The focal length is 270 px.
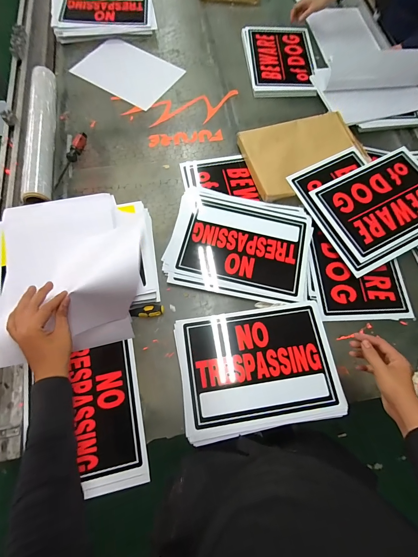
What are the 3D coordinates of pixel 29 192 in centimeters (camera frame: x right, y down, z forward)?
(-48.7, -23.3, 73.4)

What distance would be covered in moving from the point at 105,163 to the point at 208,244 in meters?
0.447

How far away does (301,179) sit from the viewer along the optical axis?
2.684ft

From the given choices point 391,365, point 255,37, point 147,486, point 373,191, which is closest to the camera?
point 391,365

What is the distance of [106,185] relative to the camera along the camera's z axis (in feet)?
2.733

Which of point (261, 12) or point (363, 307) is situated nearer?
point (363, 307)

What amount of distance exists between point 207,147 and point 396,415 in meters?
0.858

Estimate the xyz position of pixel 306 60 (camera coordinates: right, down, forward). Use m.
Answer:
(0.376, -0.840, 1.043)

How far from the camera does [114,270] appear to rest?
63.0cm

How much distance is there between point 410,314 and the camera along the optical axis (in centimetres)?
71.1

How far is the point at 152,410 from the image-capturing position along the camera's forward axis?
2.032 ft

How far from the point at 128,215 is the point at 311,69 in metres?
0.922

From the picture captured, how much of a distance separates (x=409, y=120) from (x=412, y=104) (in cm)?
15.7

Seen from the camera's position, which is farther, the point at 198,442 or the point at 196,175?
the point at 196,175

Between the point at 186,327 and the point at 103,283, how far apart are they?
217 millimetres

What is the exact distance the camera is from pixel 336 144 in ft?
2.889

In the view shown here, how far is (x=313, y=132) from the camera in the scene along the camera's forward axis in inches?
35.67

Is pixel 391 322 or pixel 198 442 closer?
pixel 198 442

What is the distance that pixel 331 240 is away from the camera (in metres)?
0.759

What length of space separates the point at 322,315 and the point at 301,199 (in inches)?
13.72

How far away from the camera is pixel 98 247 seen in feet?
2.134

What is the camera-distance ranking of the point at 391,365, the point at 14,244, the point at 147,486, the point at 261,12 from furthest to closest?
the point at 261,12 > the point at 14,244 > the point at 147,486 > the point at 391,365

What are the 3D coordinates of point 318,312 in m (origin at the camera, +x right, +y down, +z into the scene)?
(0.276, 0.086, 0.685)
